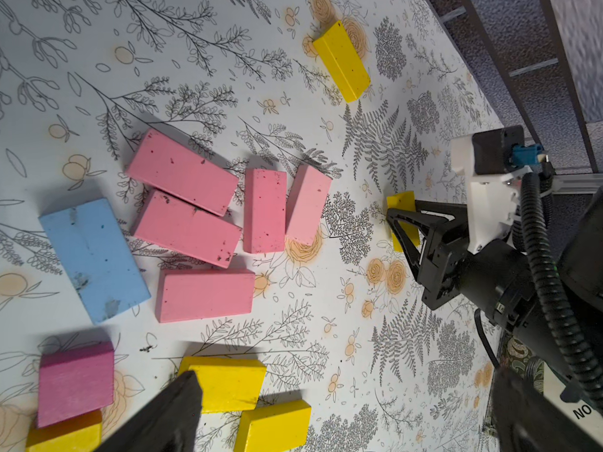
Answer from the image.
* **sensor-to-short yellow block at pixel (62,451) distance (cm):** 17.7
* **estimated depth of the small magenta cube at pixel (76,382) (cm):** 17.9
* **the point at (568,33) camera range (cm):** 36.3
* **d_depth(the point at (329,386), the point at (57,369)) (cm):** 13.0
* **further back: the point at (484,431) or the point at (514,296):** point at (484,431)
